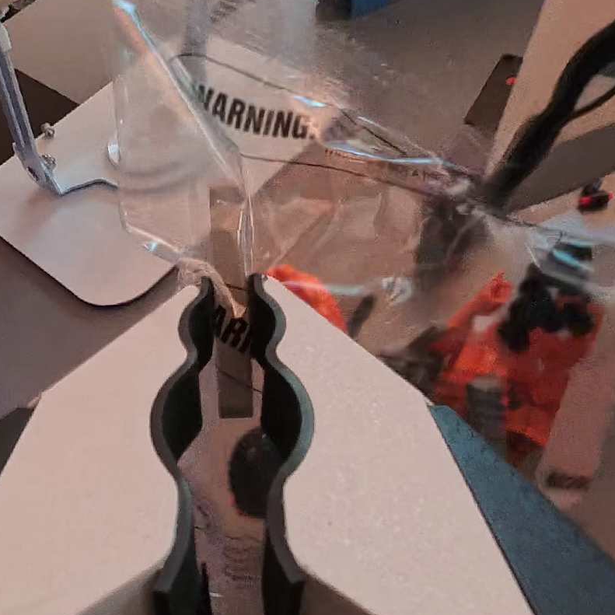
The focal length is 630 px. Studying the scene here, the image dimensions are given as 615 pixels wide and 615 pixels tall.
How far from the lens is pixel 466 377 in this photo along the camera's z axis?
0.172 meters

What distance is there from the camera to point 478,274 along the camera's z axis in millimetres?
173

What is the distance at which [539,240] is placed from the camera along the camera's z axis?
0.180m

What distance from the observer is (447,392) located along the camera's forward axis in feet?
0.558

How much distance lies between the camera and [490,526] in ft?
0.253

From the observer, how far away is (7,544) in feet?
0.222

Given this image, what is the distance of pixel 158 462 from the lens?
82 mm

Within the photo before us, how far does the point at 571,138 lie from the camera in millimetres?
166

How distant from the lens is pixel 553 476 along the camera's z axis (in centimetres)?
18.6
